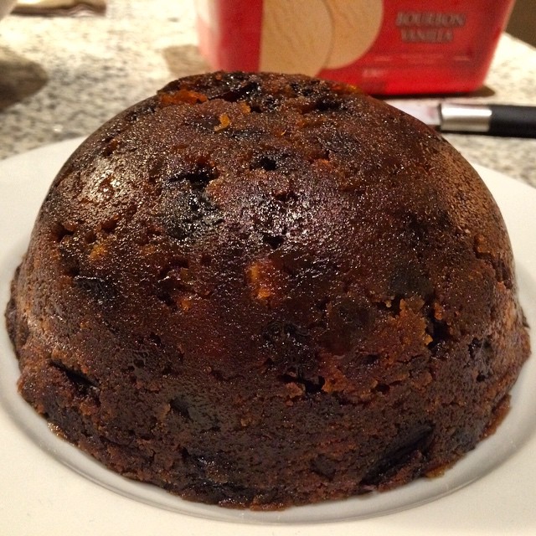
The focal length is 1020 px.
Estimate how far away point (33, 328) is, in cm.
33.5
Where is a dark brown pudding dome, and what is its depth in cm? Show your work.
Position in the image: (266, 295)
Edge pixels: (15, 278), (522, 316)
Size in the image = √((522 − 15)² + (316 − 278)²) = 508 px
True size ≈ 15.5 cm
Depth = focal length × true size ÷ size in the image = 1020 × 15.5 ÷ 508 = 31.1 cm
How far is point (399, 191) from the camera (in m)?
0.315
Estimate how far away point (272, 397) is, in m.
0.300
